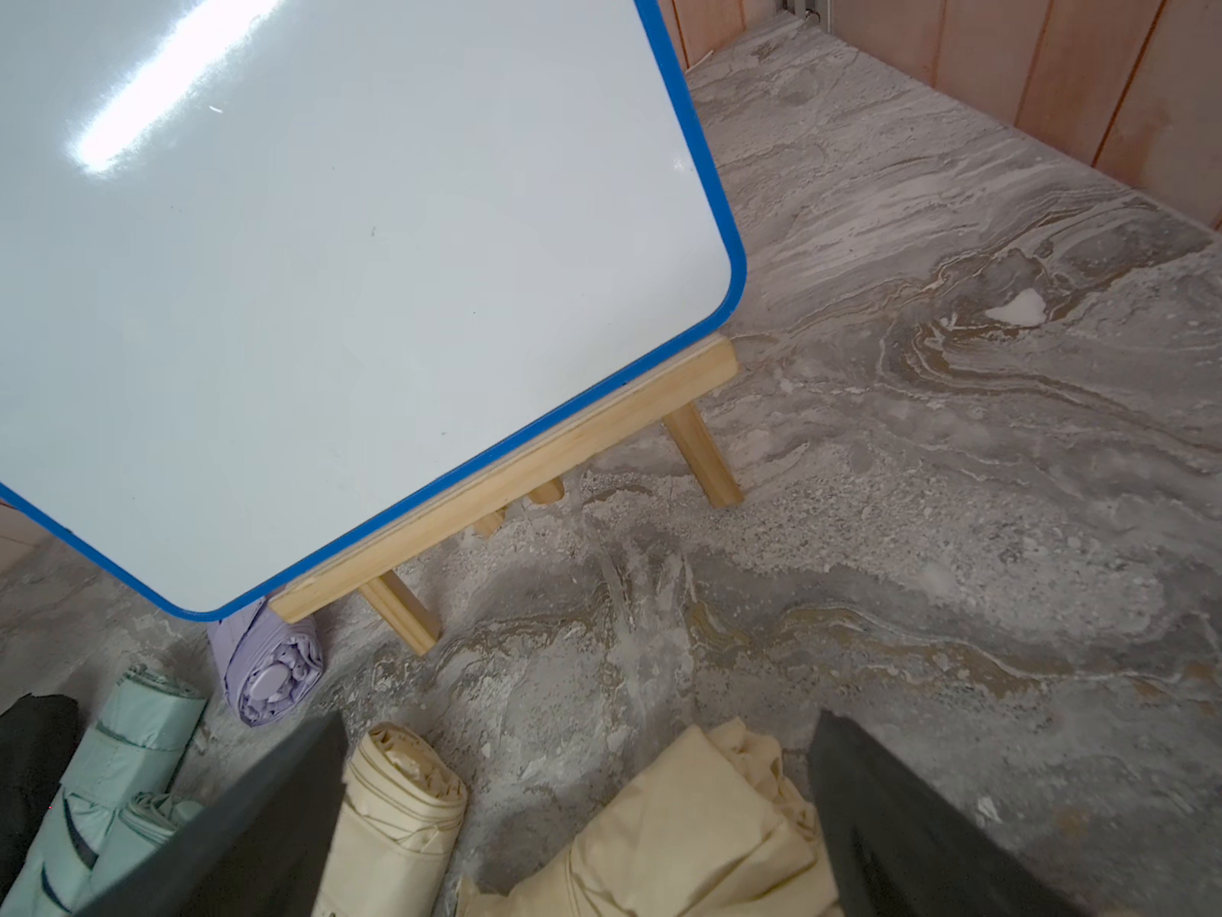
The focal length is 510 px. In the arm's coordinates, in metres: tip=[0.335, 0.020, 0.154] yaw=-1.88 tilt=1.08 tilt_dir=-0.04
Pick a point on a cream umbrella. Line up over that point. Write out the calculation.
Cream umbrella: pixel (704, 824)
Going straight down, the gripper lands at: (707, 765)
Error right in the image ≈ -0.003 m
Error up in the image ≈ -0.015 m
Image right, in the arm's axes = (cos(yaw), sin(yaw)) = (cos(-1.88), sin(-1.88)) = (-0.304, -0.953)
Image up, in the arm's axes = (-sin(yaw), cos(yaw)) = (0.953, -0.304)
Move = error right × image right + error up × image up = -0.003 × (-0.304, -0.953) + (-0.015) × (0.953, -0.304) = (-0.013, 0.007) m
New position = tip + move = (0.335, 0.020) + (-0.013, 0.007) = (0.322, 0.027) m
Distance to move = √((-0.013)² + 0.007²) = 0.015 m
Lined up before the move (within 0.02 m)? 0.015 < 0.02, so yes
